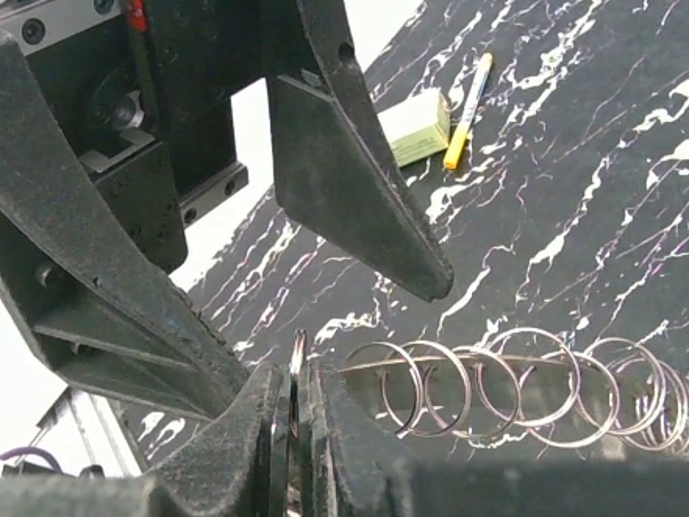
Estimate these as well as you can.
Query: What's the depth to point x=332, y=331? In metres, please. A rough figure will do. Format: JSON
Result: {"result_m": 0.53}
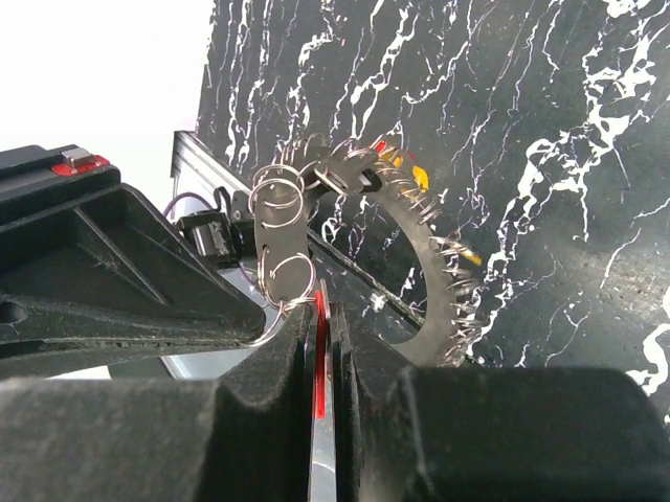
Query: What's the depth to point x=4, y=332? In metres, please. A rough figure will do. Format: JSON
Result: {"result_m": 0.12}
